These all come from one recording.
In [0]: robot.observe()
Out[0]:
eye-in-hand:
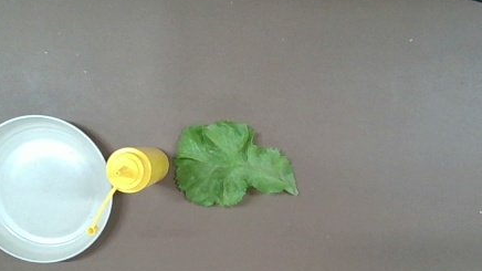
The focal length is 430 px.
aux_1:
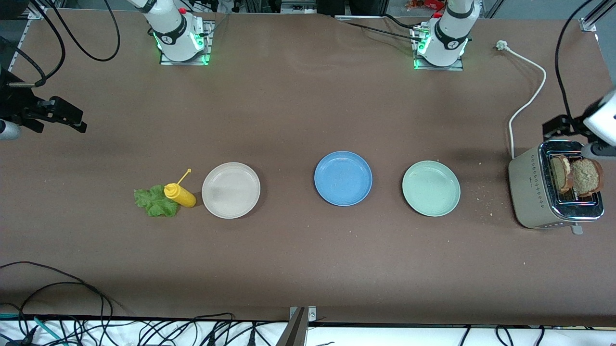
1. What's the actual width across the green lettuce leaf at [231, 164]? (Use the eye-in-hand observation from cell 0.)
14.4 cm.
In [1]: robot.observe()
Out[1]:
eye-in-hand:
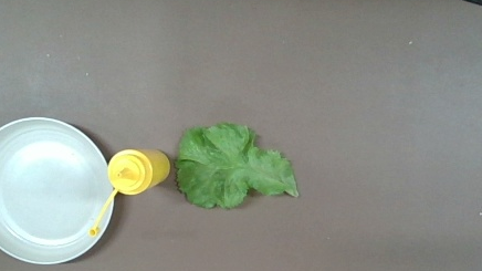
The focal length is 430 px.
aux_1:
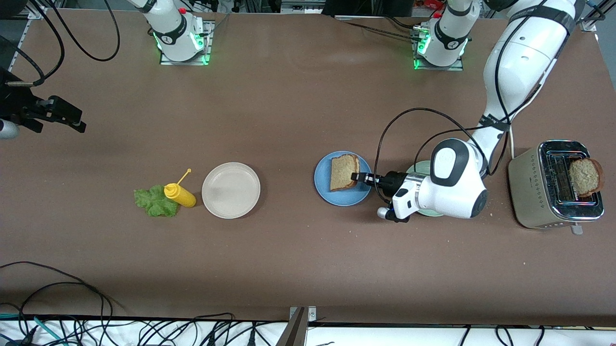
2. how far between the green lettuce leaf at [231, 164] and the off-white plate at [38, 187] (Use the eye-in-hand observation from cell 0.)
26.8 cm.
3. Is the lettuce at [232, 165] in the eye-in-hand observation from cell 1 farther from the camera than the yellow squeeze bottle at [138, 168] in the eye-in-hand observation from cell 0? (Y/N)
Y.
